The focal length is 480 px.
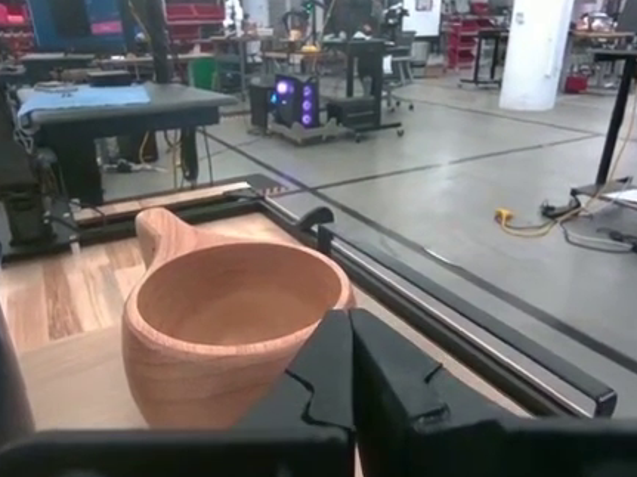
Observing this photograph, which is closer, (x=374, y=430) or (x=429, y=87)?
(x=374, y=430)

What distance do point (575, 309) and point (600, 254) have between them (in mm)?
605

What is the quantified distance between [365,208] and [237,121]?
258.9 centimetres

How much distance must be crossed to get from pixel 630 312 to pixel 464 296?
0.657 metres

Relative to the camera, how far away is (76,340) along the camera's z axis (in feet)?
0.835

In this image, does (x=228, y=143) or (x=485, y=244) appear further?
(x=228, y=143)

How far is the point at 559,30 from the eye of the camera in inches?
187.83

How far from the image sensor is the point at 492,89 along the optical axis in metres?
5.936

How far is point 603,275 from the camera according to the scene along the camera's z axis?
2.287m

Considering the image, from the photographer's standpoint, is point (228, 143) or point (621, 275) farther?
point (228, 143)

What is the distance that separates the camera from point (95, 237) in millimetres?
714

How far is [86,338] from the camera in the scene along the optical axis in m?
0.256

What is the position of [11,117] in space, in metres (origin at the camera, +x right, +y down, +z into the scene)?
(-0.396, -0.156, 0.593)

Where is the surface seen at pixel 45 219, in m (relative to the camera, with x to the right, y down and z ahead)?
(-0.401, -0.028, 0.678)

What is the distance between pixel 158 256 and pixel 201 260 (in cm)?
1.9

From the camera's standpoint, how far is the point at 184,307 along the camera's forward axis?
20.8cm

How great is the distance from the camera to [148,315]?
182 millimetres

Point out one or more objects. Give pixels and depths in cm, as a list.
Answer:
- wooden cup [235, 324]: 22.2 cm
